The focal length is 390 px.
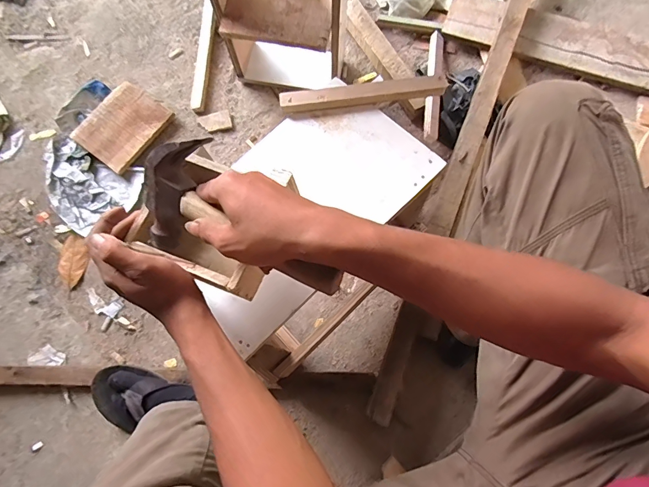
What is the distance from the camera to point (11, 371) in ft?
2.357

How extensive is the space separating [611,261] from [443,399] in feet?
1.516

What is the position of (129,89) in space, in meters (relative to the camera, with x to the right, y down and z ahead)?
(-0.437, -0.346, 0.887)

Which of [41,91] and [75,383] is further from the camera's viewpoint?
[41,91]

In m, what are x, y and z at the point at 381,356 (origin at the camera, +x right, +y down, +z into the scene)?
(0.110, 0.217, 0.740)

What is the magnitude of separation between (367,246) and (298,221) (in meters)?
0.055

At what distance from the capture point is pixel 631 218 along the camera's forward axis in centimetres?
35.8

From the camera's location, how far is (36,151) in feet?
2.938

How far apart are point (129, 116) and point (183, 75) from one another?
15.9 cm

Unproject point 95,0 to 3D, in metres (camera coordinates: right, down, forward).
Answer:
(-0.570, -0.604, 0.985)

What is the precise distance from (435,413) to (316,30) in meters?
0.739

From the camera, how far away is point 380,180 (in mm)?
550

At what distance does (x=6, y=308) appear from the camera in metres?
0.772

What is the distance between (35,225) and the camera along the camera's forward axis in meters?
0.848

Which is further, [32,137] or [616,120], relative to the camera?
[32,137]

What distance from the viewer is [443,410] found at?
72.3 cm

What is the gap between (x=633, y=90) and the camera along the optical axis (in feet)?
2.711

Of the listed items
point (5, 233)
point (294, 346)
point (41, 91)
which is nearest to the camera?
point (294, 346)

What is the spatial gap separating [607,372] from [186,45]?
3.357ft

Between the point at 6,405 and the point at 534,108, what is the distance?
96.1 cm

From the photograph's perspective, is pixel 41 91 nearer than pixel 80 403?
No

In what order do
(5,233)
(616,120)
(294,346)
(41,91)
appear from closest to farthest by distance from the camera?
(616,120) → (294,346) → (5,233) → (41,91)

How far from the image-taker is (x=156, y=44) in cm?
94.3
